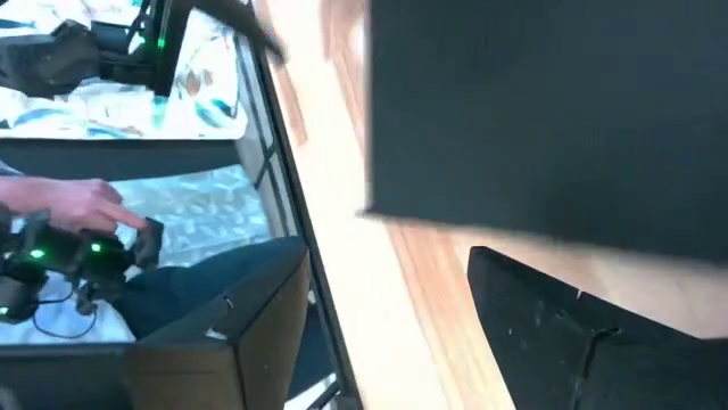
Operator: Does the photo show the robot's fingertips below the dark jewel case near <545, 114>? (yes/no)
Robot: Yes
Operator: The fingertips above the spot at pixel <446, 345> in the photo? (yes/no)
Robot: Yes
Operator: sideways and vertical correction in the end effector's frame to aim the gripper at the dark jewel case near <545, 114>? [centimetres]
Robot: 4.5 centimetres right; 4.2 centimetres up
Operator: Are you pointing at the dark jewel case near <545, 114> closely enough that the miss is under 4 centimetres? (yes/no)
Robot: No
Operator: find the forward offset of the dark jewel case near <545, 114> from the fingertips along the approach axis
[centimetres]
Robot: 2.0 centimetres
